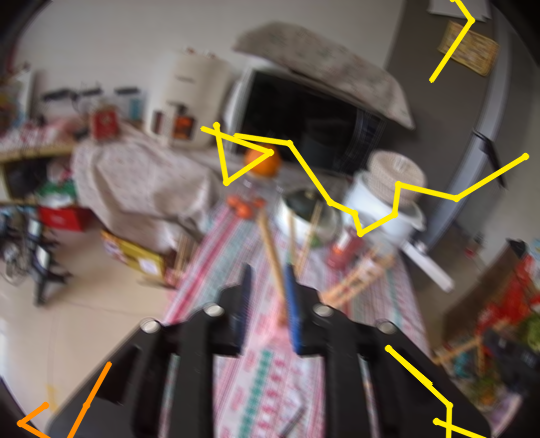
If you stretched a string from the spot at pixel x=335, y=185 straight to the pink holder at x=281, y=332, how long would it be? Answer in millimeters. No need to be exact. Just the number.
619
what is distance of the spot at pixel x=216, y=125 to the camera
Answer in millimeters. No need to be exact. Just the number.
608
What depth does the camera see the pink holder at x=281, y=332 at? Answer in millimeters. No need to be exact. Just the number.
251
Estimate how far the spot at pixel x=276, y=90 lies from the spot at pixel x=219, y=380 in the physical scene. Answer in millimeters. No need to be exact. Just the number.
631
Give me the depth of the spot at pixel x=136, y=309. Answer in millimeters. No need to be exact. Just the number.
549
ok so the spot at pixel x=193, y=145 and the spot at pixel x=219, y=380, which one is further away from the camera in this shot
spot at pixel x=193, y=145
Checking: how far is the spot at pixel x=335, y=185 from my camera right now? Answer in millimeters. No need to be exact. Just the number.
751
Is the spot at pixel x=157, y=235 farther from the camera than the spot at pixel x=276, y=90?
yes
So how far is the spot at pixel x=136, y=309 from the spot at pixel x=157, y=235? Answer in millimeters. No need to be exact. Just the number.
281
